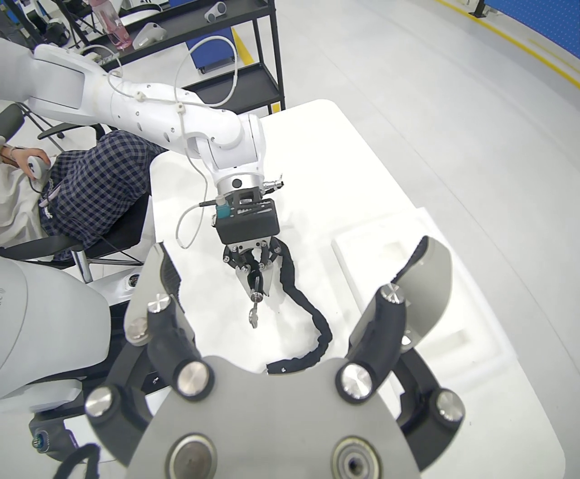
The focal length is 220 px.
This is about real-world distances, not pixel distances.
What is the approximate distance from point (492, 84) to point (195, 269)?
7.835ft

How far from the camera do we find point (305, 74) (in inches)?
68.13

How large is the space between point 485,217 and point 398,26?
2089mm

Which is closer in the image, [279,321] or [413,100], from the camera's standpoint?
[279,321]

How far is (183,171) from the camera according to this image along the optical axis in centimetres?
61.5

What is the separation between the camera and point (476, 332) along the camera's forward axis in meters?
0.345

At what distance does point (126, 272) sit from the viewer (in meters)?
0.791

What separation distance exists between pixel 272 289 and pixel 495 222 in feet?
4.260

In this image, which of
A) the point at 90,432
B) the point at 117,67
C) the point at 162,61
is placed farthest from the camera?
the point at 162,61

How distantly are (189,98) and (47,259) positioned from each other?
811 mm

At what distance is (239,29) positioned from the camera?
81.22 inches

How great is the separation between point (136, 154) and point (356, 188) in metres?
0.614

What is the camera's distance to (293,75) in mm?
1744

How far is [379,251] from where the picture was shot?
0.427 metres

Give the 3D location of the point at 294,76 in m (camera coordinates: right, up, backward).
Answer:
(0.099, 1.265, -1.738)

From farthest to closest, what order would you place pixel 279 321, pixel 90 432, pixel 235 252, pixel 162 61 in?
pixel 162 61
pixel 90 432
pixel 279 321
pixel 235 252

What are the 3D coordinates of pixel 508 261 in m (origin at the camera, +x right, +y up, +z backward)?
(1.103, -0.156, -0.965)

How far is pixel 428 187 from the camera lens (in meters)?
1.182

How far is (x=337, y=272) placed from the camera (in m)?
0.450

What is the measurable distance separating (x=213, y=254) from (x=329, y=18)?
286.9 centimetres

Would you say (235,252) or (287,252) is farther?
(287,252)

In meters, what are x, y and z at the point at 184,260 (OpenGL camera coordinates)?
(-0.229, -0.070, -0.498)

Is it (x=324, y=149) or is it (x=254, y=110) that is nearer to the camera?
(x=324, y=149)
